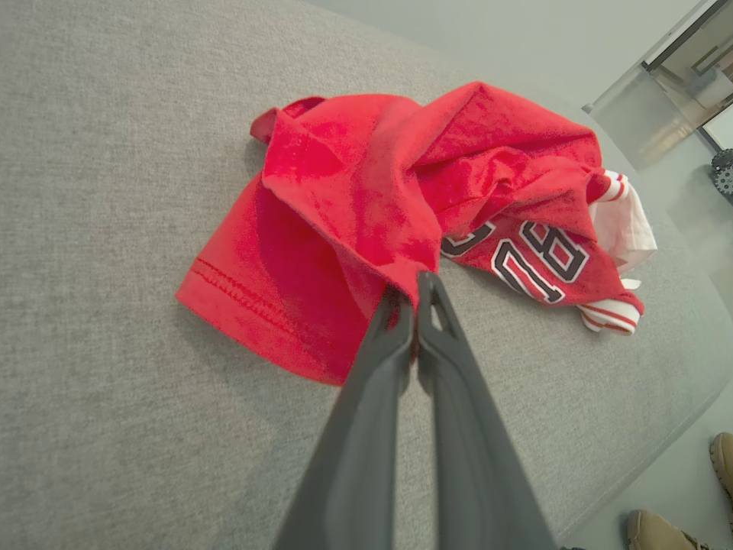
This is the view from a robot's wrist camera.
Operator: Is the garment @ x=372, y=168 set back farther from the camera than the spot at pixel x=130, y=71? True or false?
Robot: False
